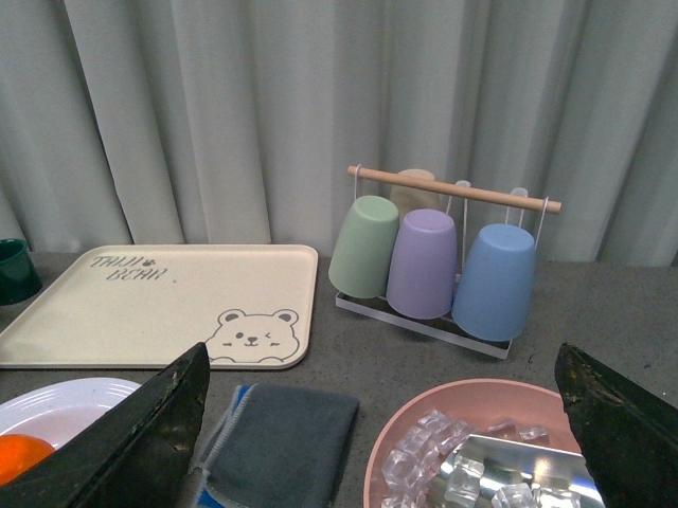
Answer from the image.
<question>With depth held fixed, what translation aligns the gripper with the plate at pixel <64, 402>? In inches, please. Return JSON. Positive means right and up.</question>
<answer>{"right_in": -10.9, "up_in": -10.1}</answer>
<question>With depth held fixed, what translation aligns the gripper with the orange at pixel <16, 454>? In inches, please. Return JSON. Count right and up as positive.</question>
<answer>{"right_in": -10.2, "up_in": -8.9}</answer>
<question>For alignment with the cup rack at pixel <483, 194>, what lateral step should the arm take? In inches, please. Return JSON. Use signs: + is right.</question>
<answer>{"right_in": 6.0}</answer>
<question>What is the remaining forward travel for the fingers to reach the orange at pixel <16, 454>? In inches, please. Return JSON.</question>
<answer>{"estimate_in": 5.1}</answer>
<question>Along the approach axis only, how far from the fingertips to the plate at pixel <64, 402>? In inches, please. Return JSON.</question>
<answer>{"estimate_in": 8.1}</answer>
